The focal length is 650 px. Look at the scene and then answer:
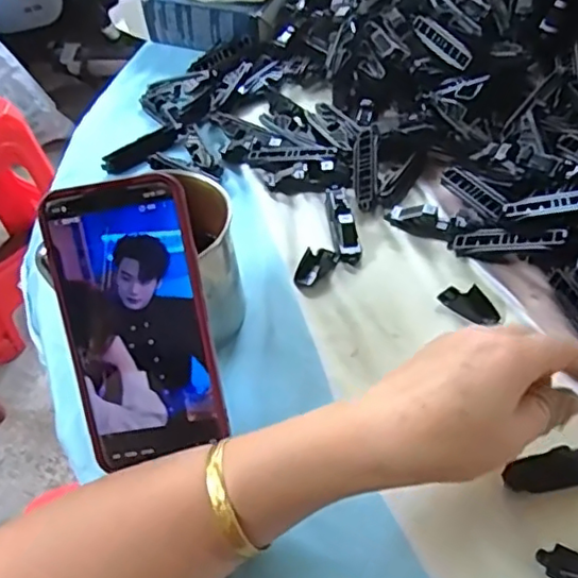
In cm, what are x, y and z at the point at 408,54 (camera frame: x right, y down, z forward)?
(11.0, -21.6, 59.6)

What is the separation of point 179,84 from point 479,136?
308 millimetres

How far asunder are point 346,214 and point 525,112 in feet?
0.609

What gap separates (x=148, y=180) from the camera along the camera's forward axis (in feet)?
1.111

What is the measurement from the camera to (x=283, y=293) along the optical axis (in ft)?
1.487

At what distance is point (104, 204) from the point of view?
34.4 centimetres

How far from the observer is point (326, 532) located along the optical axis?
0.327 m

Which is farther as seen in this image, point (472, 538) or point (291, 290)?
point (291, 290)

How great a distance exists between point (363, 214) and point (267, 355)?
15.5 cm

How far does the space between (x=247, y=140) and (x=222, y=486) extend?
1.167 ft

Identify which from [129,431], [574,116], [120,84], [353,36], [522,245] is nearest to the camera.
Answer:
[129,431]

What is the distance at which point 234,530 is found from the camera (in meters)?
0.290

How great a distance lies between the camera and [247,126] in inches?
23.30

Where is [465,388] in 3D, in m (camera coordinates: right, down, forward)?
(0.077, 0.043, 0.283)

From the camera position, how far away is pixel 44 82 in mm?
2456

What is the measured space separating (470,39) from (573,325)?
1.017 ft

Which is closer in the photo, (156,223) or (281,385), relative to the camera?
(156,223)

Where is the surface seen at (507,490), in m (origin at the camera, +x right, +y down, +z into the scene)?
(0.115, 0.106, 0.341)

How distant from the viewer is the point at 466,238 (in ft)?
1.518

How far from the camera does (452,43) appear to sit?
590mm

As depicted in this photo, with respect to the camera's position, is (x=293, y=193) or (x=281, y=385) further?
(x=293, y=193)

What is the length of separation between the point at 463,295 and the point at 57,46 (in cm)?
230.4

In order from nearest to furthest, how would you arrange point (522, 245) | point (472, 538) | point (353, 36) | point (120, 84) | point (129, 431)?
point (472, 538) → point (129, 431) → point (522, 245) → point (353, 36) → point (120, 84)
